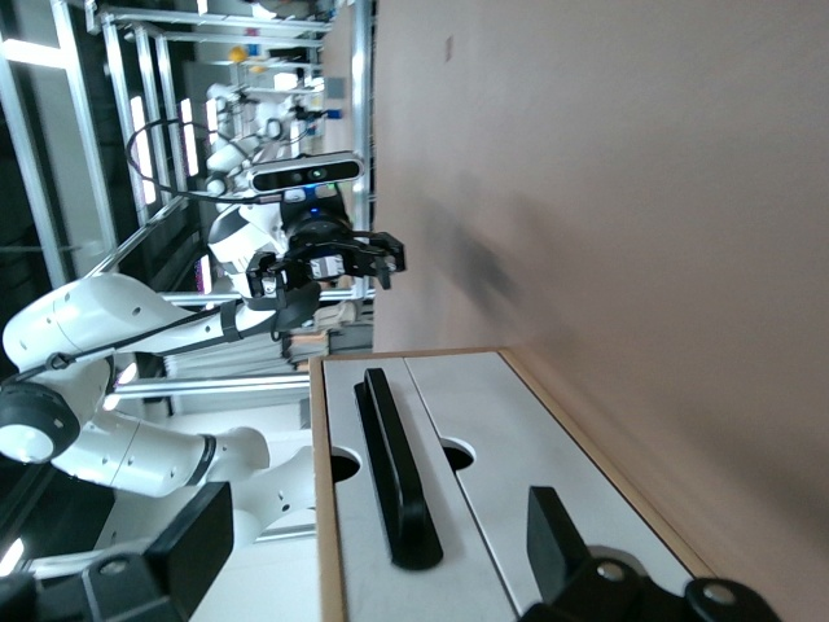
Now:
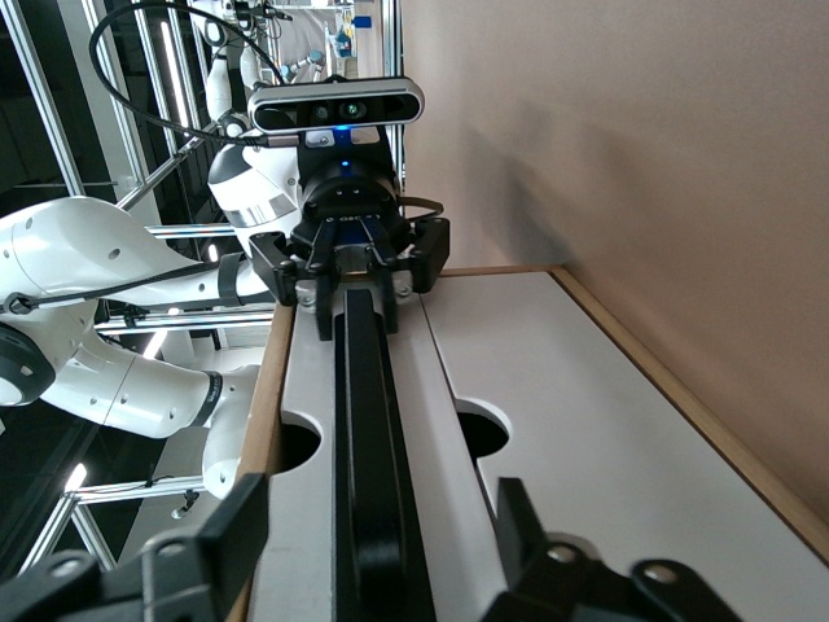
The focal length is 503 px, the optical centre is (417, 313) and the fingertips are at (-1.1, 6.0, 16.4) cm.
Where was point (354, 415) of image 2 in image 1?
[389, 436]
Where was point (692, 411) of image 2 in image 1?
[594, 454]
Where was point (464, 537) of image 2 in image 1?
[452, 511]
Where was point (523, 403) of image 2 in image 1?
[483, 439]
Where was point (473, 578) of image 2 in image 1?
[459, 530]
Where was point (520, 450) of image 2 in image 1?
[481, 467]
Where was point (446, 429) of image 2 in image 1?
[436, 456]
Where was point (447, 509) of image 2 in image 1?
[441, 498]
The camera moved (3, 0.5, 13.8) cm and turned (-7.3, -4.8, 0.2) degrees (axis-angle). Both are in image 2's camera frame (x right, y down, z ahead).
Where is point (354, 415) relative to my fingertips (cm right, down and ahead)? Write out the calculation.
Same point in image 1: (389, 436)
Lens distortion: small
Without the rotation = (389, 436) rotated by (7.3, 4.8, -0.2) degrees = (432, 370)
Disparity in x = 432 − 354 = 78 px
Pixels from centre = 432 − 417 = 15 px
Depth = (focal length × move right − pixels from centre × move ahead) ÷ disparity = (503 × 3 − 15 × 13.8) ÷ 78 = (1509 − 207) ÷ 78 = 1302 ÷ 78 = 16.7 cm
Right of the camera = (x − centre x) × depth ÷ focal length = (354 − 417) × 16.7 ÷ 503 = -2.1 cm
Down from the camera = (y − centre y) × depth ÷ focal length = (415 − 313) × 16.7 ÷ 503 = 3.4 cm
From the fingertips = (right, down, depth) − fingertips = (-2.1, 3.4, 16.7) − (-1.1, 6.0, 16.4) = (-1.0, -2.6, 0.3) cm
Would the fingertips close on that exact spot? no
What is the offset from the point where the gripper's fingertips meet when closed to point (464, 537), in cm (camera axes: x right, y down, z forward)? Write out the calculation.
Same point in image 1: (452, 511)
Lens distortion: small
Without the rotation = (452, 511) rotated by (7.3, 4.8, -0.2) degrees = (493, 441)
Disparity in y = 441 − 537 = -96 px
Pixels from centre = 441 − 313 = 128 px
Depth = (focal length × move down − pixels from centre × move ahead) ÷ disparity = (503 × 0.5 − 128 × 13.8) ÷ (-96) = (251.5 − 1766.4) ÷ (-96) = -1514.9 ÷ (-96) = 15.8 cm
Right of the camera = (x − centre x) × depth ÷ focal length = (464 − 417) × 15.8 ÷ 503 = 1.5 cm
Down from the camera = (y − centre y) × depth ÷ focal length = (537 − 313) × 15.8 ÷ 503 = 7.0 cm
From the fingertips = (right, down, depth) − fingertips = (1.5, 7.0, 15.8) − (-1.1, 6.0, 16.4) = (2.6, 1.0, -0.6) cm
Would the fingertips close on that exact spot? maybe
